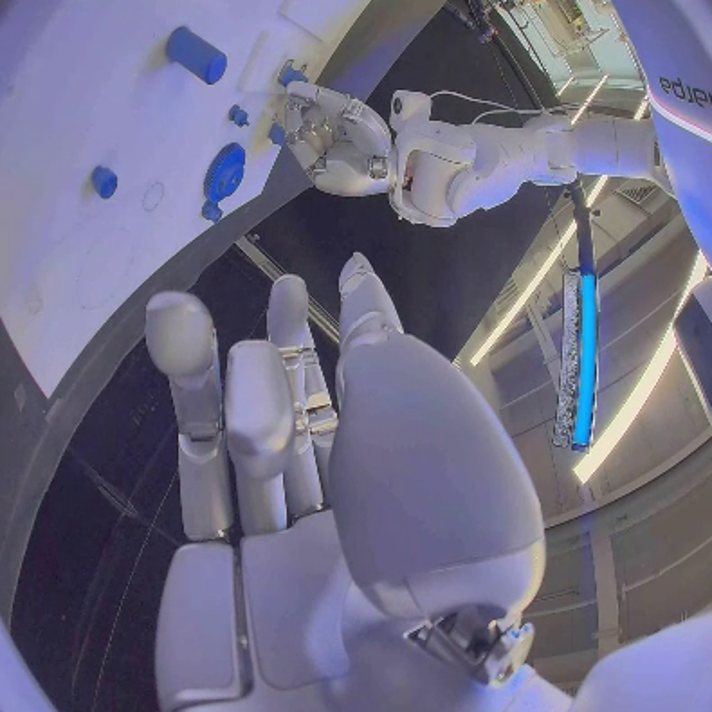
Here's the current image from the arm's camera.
(1) distance camera the point at (251, 206)
1. 28.7cm
2. 42.6cm
3. 63.3cm
Solution: 2.
(2) what depth is the point at (584, 296) at
1. 29.0cm
2. 47.3cm
Solution: 2.
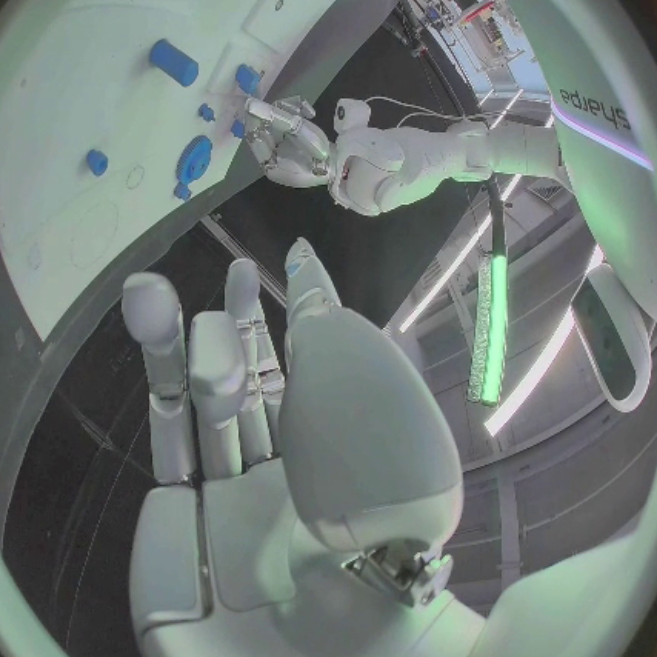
(3) distance camera the point at (482, 400)
1. 79.9cm
2. 51.6cm
Solution: 2.
(4) what depth is the point at (168, 180) at
1. 3.7cm
2. 20.9cm
3. 6.6cm
4. 11.8cm
Solution: 2.
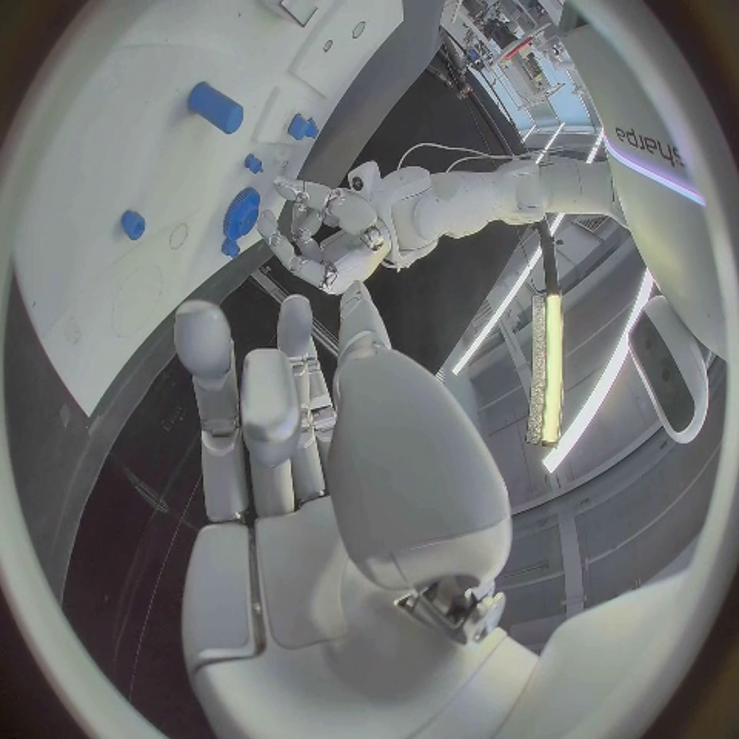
(5) distance camera the point at (233, 276)
1. 36.0cm
2. 17.5cm
3. 73.9cm
Solution: 1.
(6) what depth is the point at (254, 216) at
1. 24.5cm
2. 9.9cm
3. 38.6cm
4. 15.5cm
Solution: 1.
